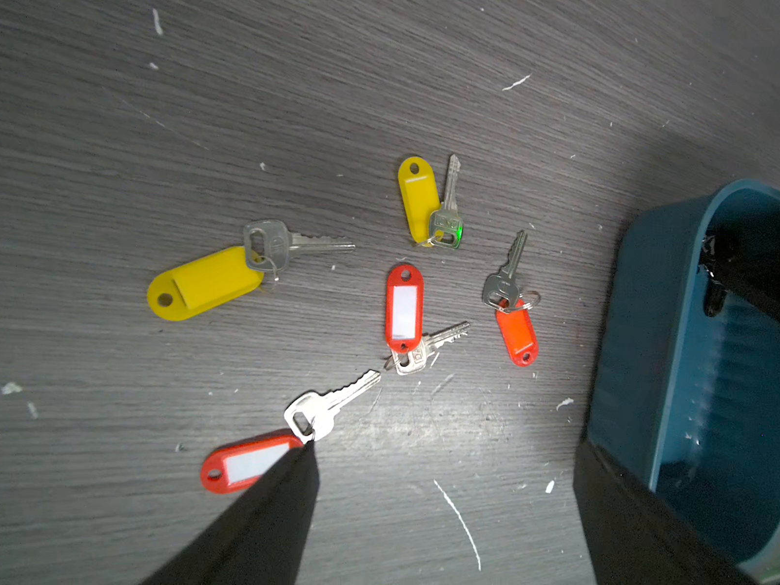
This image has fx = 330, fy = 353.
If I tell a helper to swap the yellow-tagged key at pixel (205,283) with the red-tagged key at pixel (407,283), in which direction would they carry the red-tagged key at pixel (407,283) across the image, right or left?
Left.
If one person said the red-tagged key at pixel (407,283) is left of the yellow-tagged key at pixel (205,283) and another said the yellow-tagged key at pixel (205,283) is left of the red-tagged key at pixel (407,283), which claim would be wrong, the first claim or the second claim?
The first claim.
